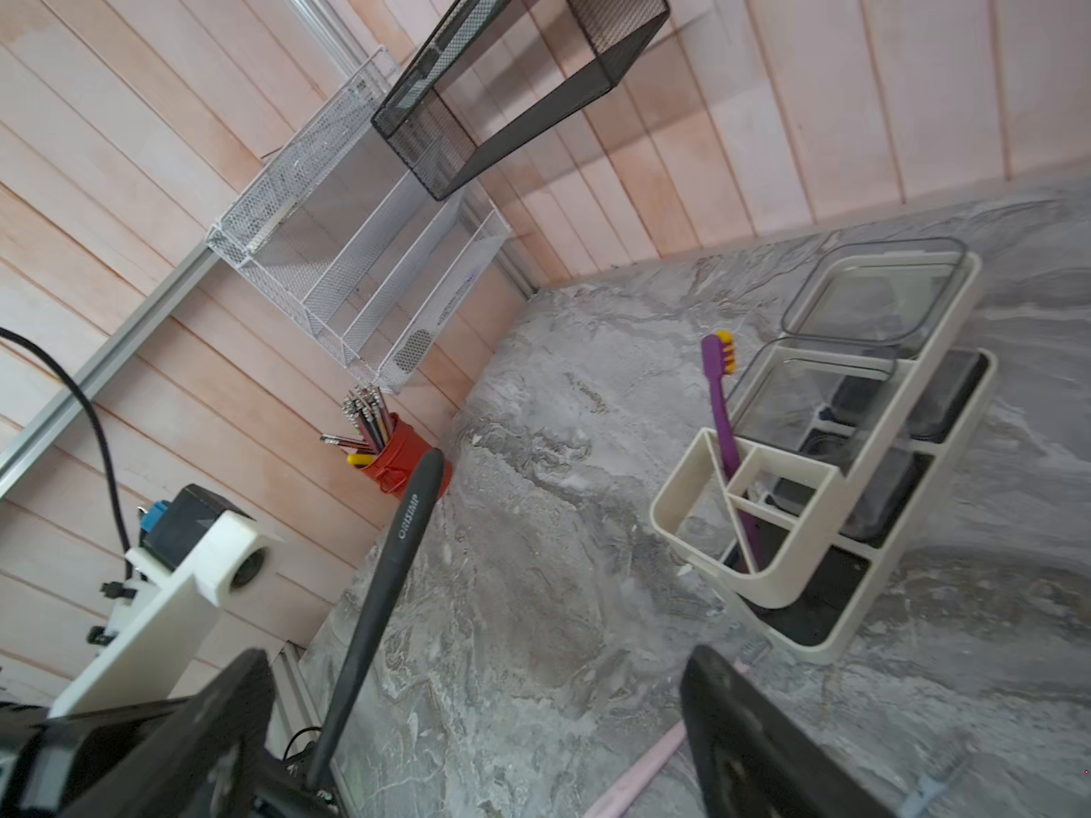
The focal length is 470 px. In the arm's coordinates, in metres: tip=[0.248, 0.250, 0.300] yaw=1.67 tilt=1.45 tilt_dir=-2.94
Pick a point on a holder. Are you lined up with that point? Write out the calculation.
Holder: pixel (674, 479)
Where the gripper would land if lowered straight down: below the image
Error right in the image ≈ 0.019 m
Error up in the image ≈ 0.177 m
Image right, in the arm's axes = (cos(yaw), sin(yaw)) = (cos(1.67), sin(1.67)) = (-0.099, 0.995)
Image up, in the arm's axes = (-sin(yaw), cos(yaw)) = (-0.995, -0.099)
Move = error right · image right + error up · image up = 0.019 · (-0.099, 0.995) + 0.177 · (-0.995, -0.099) = (-0.178, 0.001) m
Target = tip + move = (0.248, 0.250) + (-0.178, 0.001) = (0.070, 0.251) m
Length of the move = √((-0.178)² + 0.001²) = 0.178 m
Lined up (within 0.02 m)? 0.178 ≥ 0.02, so no
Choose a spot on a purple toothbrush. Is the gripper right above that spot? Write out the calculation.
Purple toothbrush: pixel (722, 409)
Where the gripper would land if lowered straight down: below the image
Error right in the image ≈ 0.065 m
Error up in the image ≈ 0.186 m
Image right, in the arm's axes = (cos(yaw), sin(yaw)) = (cos(1.67), sin(1.67)) = (-0.099, 0.995)
Image up, in the arm's axes = (-sin(yaw), cos(yaw)) = (-0.995, -0.099)
Move = error right · image right + error up · image up = 0.065 · (-0.099, 0.995) + 0.186 · (-0.995, -0.099) = (-0.192, 0.046) m
Target = tip + move = (0.248, 0.250) + (-0.192, 0.046) = (0.056, 0.296) m
Length of the move = √((-0.192)² + 0.046²) = 0.197 m
Lined up (within 0.02 m)? 0.197 ≥ 0.02, so no
